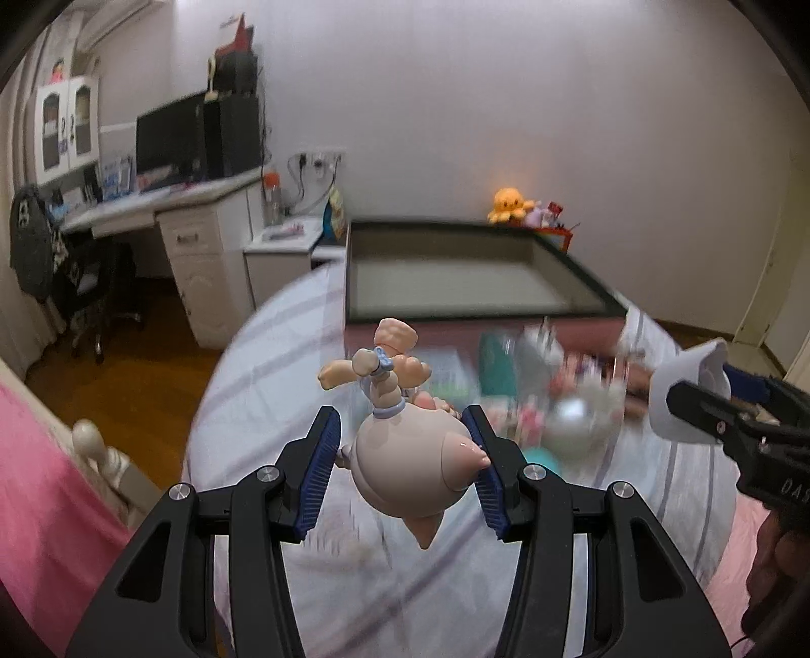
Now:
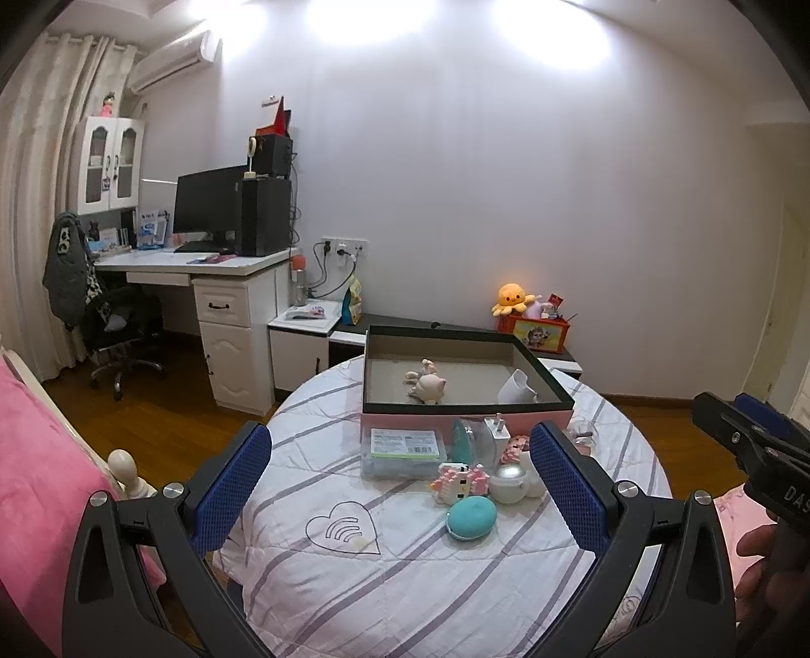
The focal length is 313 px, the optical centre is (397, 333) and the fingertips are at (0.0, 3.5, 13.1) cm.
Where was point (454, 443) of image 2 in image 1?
[486, 369]
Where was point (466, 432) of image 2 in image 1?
[503, 350]
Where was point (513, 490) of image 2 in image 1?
[579, 440]
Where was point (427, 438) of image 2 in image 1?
[448, 360]
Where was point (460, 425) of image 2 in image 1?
[493, 341]
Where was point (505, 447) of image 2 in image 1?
[557, 372]
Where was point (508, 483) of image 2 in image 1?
[571, 429]
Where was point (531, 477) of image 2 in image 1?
[600, 417]
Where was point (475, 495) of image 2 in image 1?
[526, 450]
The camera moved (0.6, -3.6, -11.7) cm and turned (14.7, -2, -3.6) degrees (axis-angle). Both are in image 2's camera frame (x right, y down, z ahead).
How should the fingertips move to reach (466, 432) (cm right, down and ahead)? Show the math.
In image 1: (503, 350)
Lens distortion: small
Corrected for the turn = (503, 350) rotated by (-14.7, 2, 3.6) degrees = (517, 442)
Parallax in x = 517 - 466 = 51 px
Pixels from centre = 517 - 397 = 120 px
Depth = (focal length * move right - pixels from centre * move ahead) / parallax = (313 * 0.6 - 120 * (-11.7)) / 51 = (187.8 - (-1404)) / 51 = 1591.8 / 51 = 31.2 cm
Right of the camera ~ 7.2 cm
Down from the camera ~ 10.4 cm
From the fingertips = (right, down, depth) - fingertips = (7.2, 10.4, 31.2) - (0.0, 3.5, 13.1) = (7.2, 6.9, 18.1) cm
Would the fingertips close on that exact spot? no
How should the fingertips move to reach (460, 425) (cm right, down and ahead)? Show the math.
In image 1: (493, 341)
Lens distortion: small
Corrected for the turn = (493, 341) rotated by (-14.7, 2, 3.6) degrees = (506, 431)
Parallax in x = 506 - 460 = 46 px
Pixels from centre = 506 - 397 = 109 px
Depth = (focal length * move right - pixels from centre * move ahead) / parallax = (313 * 0.6 - 109 * (-11.7)) / 46 = (187.8 - (-1275.3)) / 46 = 1463.1 / 46 = 31.8 cm
Right of the camera ~ 6.8 cm
Down from the camera ~ 9.8 cm
From the fingertips = (right, down, depth) - fingertips = (6.8, 9.8, 31.8) - (0.0, 3.5, 13.1) = (6.8, 6.3, 18.7) cm
Would the fingertips close on that exact spot? no
